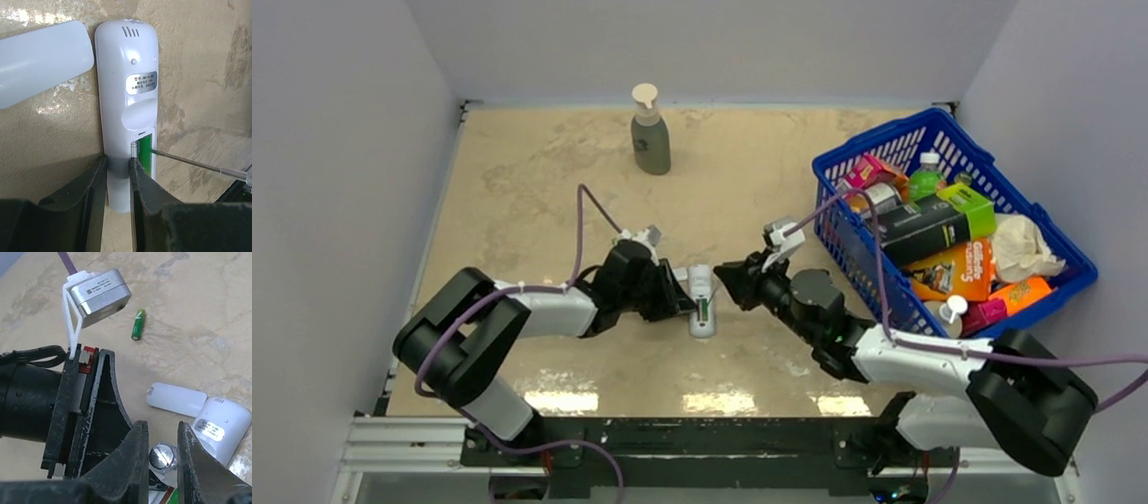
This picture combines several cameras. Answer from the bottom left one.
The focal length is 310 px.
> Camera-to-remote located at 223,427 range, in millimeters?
Approx. 252 mm
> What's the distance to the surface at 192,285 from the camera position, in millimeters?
Approx. 390 mm
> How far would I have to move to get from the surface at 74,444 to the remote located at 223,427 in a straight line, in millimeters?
Approx. 121 mm
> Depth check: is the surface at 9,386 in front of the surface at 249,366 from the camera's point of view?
Yes
